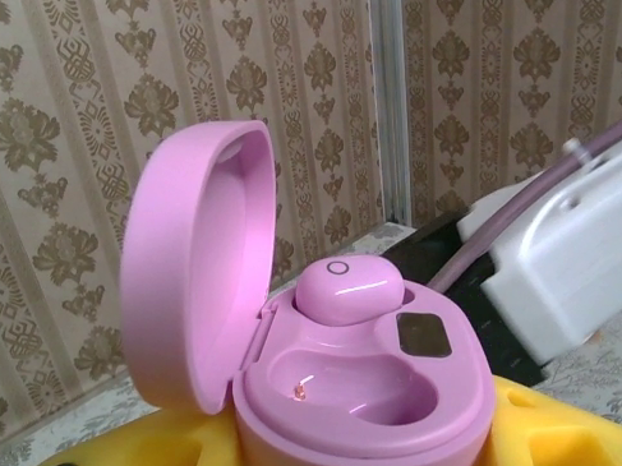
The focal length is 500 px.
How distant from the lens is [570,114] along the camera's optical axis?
67.1 centimetres

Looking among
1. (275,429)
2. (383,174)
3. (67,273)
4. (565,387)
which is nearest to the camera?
(275,429)

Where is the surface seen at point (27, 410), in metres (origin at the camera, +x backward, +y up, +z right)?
(-0.588, -0.200, -0.318)

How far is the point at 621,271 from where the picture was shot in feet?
0.578

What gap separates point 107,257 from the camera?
612 millimetres

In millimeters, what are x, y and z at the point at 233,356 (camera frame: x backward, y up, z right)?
(-82, -20, -12)

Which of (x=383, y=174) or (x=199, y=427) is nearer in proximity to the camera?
(x=199, y=427)

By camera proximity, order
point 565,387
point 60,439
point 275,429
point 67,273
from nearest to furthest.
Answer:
point 275,429, point 565,387, point 60,439, point 67,273

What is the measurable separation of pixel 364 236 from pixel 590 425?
813mm

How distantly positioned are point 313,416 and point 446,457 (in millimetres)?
17

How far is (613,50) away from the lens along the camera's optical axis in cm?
60.2

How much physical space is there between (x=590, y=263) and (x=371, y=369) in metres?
0.136

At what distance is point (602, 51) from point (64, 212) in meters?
0.686

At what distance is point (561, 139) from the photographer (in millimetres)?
693

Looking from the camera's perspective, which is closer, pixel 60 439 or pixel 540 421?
pixel 540 421

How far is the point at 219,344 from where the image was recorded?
8.3 cm

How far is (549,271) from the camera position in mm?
178

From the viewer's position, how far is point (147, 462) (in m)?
0.074

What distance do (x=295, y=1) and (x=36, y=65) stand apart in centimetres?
35.9

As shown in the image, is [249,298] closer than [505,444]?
No

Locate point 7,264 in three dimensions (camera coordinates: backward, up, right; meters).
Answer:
(-0.540, -0.033, -0.314)

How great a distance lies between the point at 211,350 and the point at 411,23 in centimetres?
82.9

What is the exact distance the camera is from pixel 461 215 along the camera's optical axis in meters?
0.224
